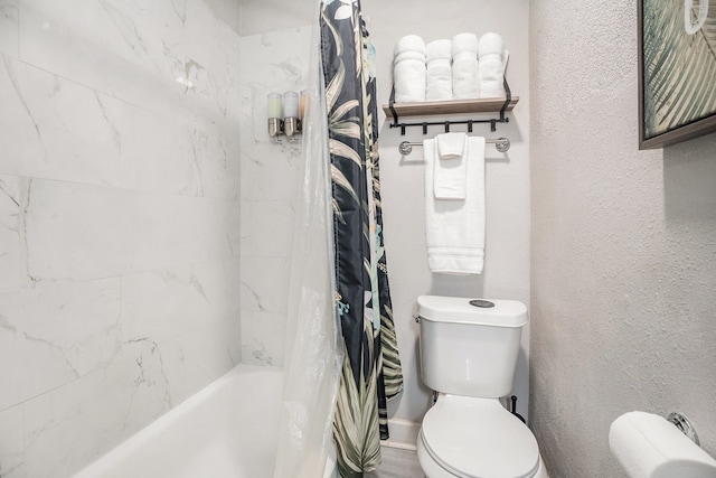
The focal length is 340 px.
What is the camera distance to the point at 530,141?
1629 mm

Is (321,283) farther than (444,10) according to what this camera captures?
No

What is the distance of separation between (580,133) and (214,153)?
1532mm

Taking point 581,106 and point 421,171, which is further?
point 421,171

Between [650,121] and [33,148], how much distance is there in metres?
1.47

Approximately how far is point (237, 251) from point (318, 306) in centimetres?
92

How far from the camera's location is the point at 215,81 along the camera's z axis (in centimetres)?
167

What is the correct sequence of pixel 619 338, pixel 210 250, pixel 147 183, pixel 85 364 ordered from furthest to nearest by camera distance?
pixel 210 250 > pixel 147 183 > pixel 85 364 > pixel 619 338

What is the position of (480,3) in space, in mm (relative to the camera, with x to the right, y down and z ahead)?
(600, -1151, 1651)

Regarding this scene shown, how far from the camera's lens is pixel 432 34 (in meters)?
1.71

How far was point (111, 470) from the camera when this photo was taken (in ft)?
3.50

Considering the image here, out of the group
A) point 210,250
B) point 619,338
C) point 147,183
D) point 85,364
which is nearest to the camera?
point 619,338

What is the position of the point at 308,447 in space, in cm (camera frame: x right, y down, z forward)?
(-16, 68, 110)

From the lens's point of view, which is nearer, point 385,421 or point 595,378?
point 595,378

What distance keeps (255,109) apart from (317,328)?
4.33 ft

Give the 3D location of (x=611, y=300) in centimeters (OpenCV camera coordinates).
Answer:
(68, 16, 90)

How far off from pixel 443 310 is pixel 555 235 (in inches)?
21.0

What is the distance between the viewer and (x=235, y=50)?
1.84m

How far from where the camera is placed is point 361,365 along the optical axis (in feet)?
3.88

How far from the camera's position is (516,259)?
65.8 inches

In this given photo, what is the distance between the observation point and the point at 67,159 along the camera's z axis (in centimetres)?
100

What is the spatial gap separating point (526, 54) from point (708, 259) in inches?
55.9

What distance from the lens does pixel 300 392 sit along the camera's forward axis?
1.11 metres
